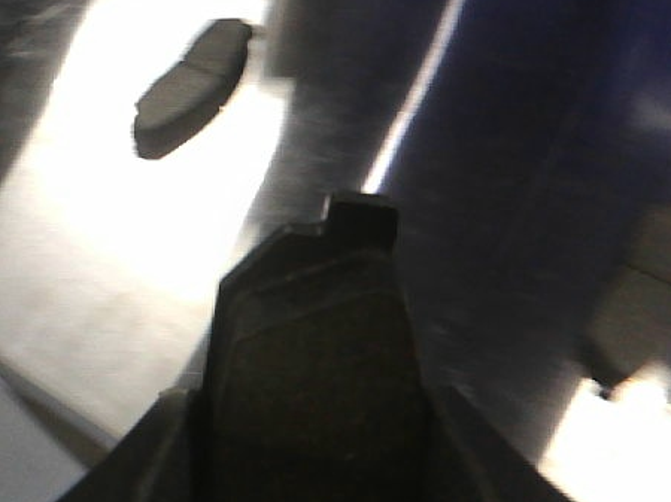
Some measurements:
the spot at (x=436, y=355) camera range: 34.6 centimetres
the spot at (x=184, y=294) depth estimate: 37.4 centimetres
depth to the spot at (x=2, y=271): 38.6 centimetres
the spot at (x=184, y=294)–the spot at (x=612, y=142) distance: 24.4 centimetres
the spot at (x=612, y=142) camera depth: 40.8 centimetres
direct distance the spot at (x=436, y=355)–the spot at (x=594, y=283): 8.5 centimetres
